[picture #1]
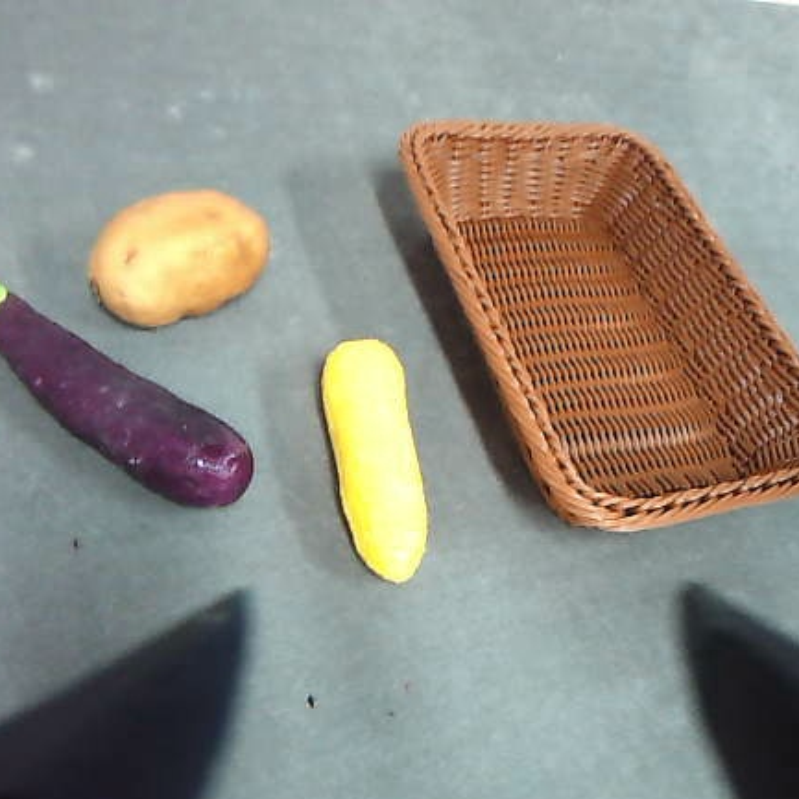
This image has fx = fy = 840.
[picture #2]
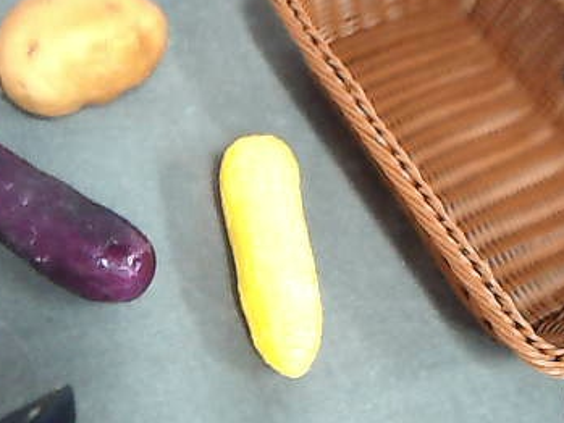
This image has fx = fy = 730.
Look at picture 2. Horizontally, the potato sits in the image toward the left.
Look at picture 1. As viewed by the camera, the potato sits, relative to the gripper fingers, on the left.
